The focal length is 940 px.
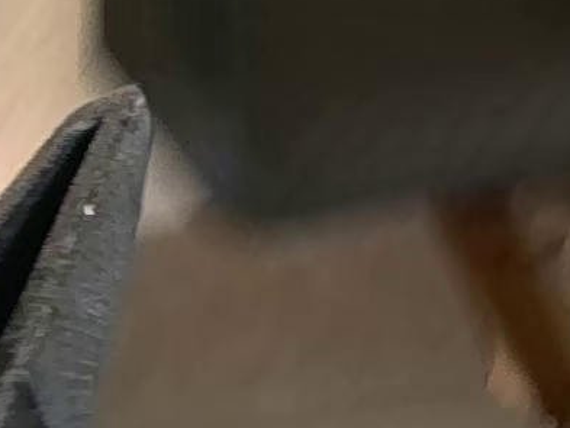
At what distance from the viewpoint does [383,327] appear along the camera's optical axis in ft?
3.913

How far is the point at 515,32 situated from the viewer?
0.288 metres

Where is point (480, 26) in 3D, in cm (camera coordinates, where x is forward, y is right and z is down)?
(29.3, 6.3, -6.0)

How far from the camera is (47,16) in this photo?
39.4 centimetres

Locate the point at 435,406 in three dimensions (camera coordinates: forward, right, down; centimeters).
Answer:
(113.0, 18.2, 22.8)

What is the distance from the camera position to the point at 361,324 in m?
1.204

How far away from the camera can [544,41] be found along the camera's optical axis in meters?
0.283

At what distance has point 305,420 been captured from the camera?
46.59 inches

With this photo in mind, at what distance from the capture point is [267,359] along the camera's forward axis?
123.1 cm

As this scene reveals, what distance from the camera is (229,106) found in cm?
30.7

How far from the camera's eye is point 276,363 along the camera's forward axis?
122.4 centimetres

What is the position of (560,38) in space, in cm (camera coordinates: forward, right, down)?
(28.2, 8.5, -5.5)
